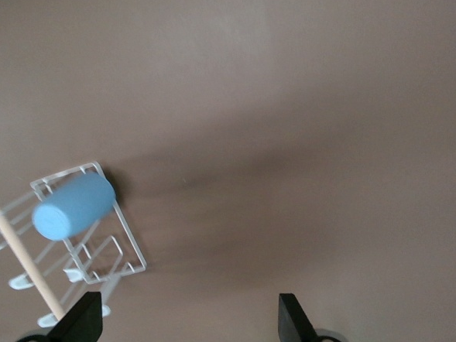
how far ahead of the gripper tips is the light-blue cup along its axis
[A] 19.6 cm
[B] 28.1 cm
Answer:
[B] 28.1 cm
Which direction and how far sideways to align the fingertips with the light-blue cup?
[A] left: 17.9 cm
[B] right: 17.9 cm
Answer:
[A] left: 17.9 cm
